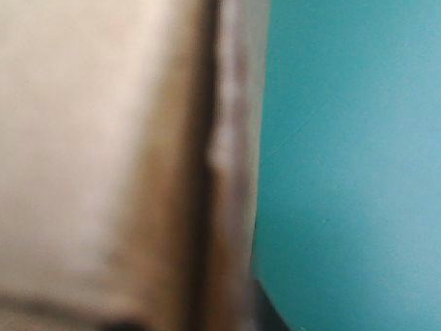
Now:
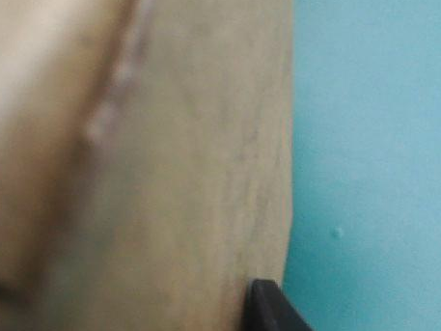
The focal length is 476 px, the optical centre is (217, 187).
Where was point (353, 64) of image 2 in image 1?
[400, 163]
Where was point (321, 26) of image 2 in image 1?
[363, 120]
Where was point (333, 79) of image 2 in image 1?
[375, 179]
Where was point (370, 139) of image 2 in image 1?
[419, 254]
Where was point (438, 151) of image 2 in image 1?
out of view
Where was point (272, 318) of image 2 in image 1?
on the gripper
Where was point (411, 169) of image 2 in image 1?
out of view
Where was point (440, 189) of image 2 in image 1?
out of view
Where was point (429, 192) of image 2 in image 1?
out of view
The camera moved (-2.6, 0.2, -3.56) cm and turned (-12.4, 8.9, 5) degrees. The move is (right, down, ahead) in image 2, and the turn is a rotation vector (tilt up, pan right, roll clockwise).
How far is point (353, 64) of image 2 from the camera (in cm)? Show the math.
Match in image 1: (400, 163)
Lens distortion: small
Corrected for the turn = (400, 163) rotated by (12.4, -8.9, -5) degrees = (317, 48)
Disparity in x = 317 - 353 = -36 px
Pixels from centre = 317 - 217 = 100 px
Depth = (focal length * move right - pixels from centre * move ahead) / disparity = (476 * (-2.6) - 100 * (-3.56)) / (-36) = (-1237.6 - (-356)) / (-36) = -881.6 / (-36) = 24.5 cm
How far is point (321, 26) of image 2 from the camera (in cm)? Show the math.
Match in image 1: (363, 120)
Lens distortion: small
Corrected for the turn = (363, 120) rotated by (12.4, -8.9, -5) degrees = (280, 4)
Disparity in x = 280 - 321 = -41 px
Pixels from centre = 280 - 217 = 63 px
Depth = (focal length * move right - pixels from centre * move ahead) / disparity = (476 * (-2.6) - 63 * (-3.56)) / (-41) = (-1237.6 - (-224.28)) / (-41) = -1013.32 / (-41) = 24.7 cm
